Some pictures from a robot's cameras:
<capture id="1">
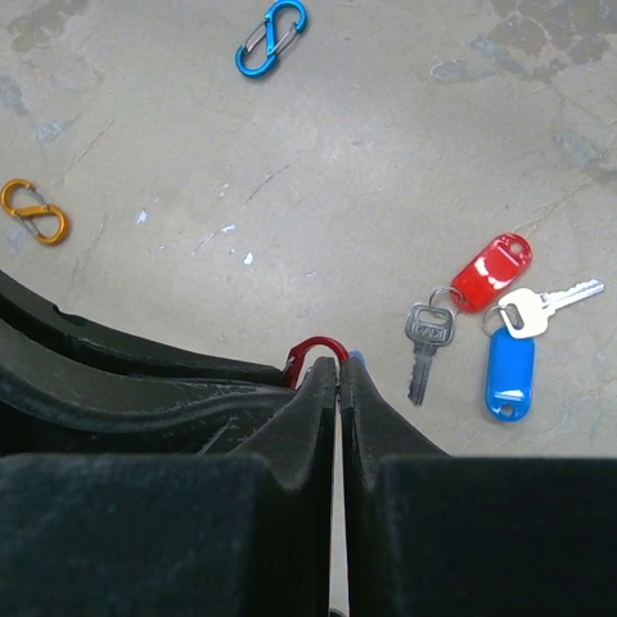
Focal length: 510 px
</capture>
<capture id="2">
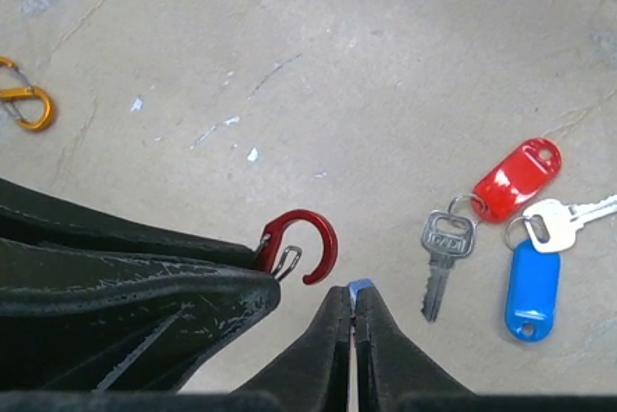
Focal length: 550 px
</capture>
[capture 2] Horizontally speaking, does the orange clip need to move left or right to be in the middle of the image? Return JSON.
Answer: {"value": "right"}
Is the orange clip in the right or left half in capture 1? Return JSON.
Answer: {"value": "left"}
